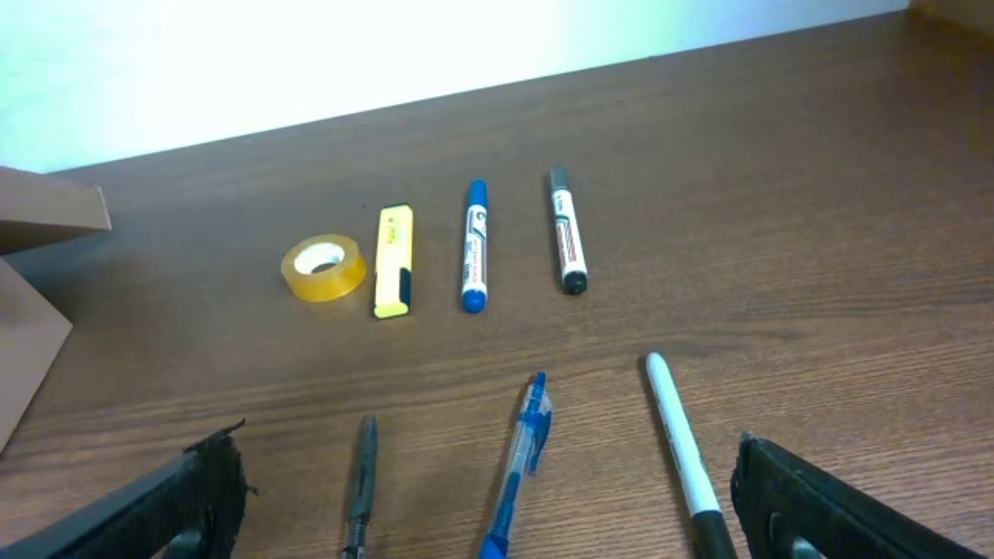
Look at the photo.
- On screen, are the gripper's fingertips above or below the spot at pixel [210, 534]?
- above
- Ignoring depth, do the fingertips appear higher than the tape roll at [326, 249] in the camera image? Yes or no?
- no
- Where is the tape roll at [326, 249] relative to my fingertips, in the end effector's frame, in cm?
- left by 12.3 centimeters, then down by 6.3 centimeters, then forward by 27.2 centimeters
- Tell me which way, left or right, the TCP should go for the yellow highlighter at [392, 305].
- left
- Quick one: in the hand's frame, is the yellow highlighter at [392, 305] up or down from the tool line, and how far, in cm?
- down by 7.9 centimeters
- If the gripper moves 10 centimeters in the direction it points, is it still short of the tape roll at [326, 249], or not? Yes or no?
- yes
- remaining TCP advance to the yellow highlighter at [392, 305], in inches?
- 8.4 inches
